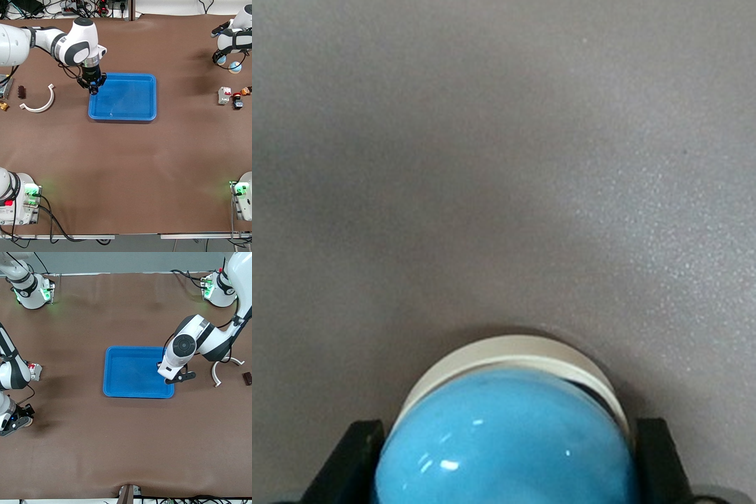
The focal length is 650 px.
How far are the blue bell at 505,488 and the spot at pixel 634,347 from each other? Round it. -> 5 centimeters.
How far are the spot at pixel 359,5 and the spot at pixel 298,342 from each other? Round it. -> 8 centimeters.
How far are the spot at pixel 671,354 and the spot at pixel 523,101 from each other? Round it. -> 7 centimeters.
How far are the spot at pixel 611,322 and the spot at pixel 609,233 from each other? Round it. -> 2 centimeters.
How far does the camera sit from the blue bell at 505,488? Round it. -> 12 centimeters.
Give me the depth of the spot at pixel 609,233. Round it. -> 16 centimeters.
